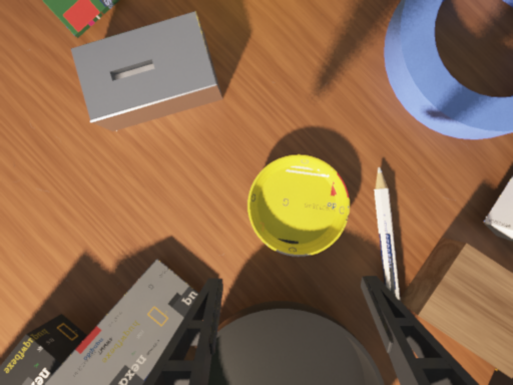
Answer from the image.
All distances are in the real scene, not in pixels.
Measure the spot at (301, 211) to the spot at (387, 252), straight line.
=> roughly 6 cm
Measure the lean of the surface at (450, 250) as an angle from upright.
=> roughly 0 degrees
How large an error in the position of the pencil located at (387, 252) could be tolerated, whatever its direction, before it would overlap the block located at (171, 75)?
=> roughly 11 cm
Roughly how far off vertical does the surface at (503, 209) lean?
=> roughly 28 degrees
